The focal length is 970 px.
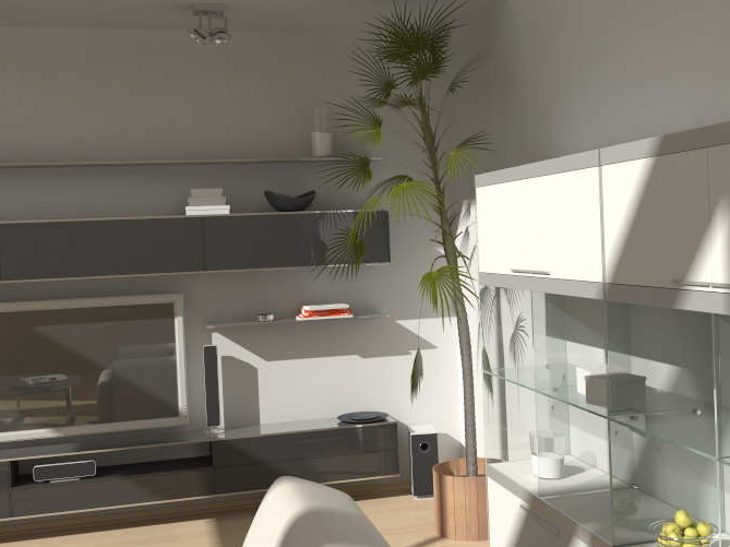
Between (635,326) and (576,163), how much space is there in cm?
57

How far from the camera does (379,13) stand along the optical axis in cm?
517

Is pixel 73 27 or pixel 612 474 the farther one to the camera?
pixel 73 27

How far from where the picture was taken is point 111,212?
5418 mm

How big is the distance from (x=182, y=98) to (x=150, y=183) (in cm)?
51

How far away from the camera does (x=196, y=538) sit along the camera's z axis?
5.06m

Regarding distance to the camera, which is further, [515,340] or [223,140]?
[223,140]

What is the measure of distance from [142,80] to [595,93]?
2.69 m

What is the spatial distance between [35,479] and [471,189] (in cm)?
277

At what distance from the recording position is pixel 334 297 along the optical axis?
5.69 metres

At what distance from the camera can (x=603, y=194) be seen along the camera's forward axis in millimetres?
2963

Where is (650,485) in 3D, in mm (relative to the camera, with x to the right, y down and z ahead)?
(910, 675, 3040)

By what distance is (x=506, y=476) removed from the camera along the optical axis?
397 cm

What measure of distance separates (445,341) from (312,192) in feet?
3.97

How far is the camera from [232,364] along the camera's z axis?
18.3ft

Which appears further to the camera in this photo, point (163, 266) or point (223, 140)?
point (223, 140)

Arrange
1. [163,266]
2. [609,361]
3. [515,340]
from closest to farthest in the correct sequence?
1. [609,361]
2. [515,340]
3. [163,266]

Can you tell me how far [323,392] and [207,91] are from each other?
1846 millimetres

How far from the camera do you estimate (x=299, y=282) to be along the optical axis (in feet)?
18.5

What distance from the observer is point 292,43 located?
5.60 meters

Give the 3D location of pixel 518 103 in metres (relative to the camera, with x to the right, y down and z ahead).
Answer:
(0.75, -0.83, 4.68)

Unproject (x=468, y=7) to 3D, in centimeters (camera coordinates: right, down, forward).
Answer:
(55, -141, 507)

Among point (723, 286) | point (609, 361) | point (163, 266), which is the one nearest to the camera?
point (723, 286)
